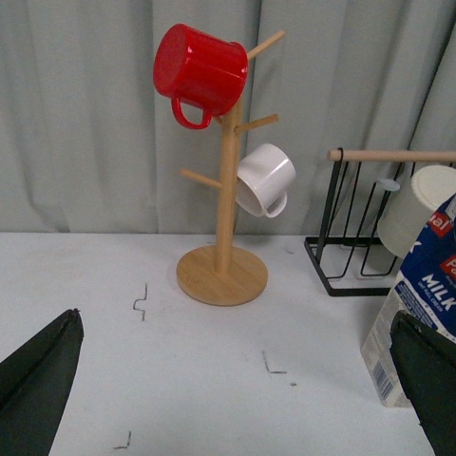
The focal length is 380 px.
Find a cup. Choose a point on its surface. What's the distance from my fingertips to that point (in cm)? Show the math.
Where the fingertips would meet: at (228, 313), depth ≈ 10.2 cm
Cup: at (199, 70), depth ≈ 34.1 cm
Ahead = object depth − fingertip depth = 34.1 − 10.2 = 23.9 cm
Right of the fingertips ≈ -0.4 cm
Down from the fingertips ≈ -16.8 cm
Total distance = √(ahead² + right² + down²) = √(23.9² + (-0.4)² + (-16.8)²) = 29.2 cm
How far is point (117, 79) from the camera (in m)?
0.468
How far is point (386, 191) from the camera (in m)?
0.437
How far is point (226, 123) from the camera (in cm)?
40.5
